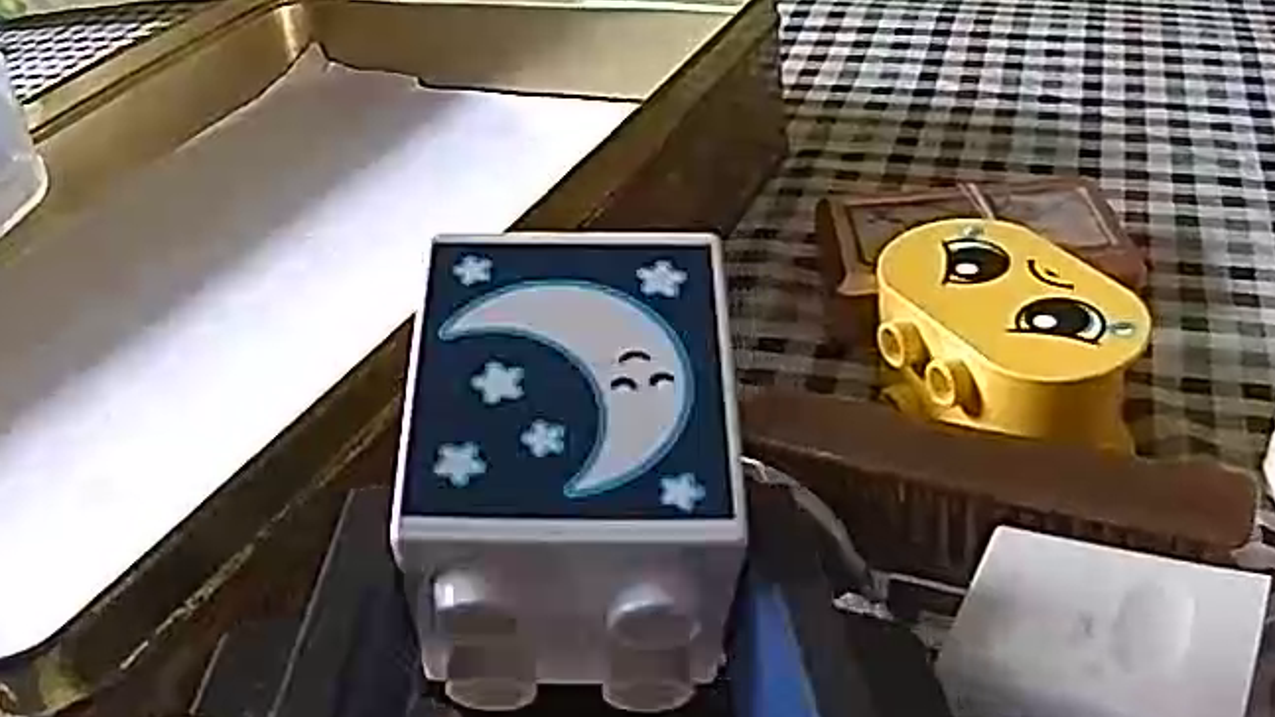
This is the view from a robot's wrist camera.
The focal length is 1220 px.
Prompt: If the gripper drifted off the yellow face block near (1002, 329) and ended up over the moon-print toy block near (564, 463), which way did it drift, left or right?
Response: Left.

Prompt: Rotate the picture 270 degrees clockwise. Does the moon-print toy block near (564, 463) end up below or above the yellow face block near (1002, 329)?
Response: Below.

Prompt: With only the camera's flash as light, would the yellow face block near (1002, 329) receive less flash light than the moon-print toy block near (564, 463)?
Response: Yes.

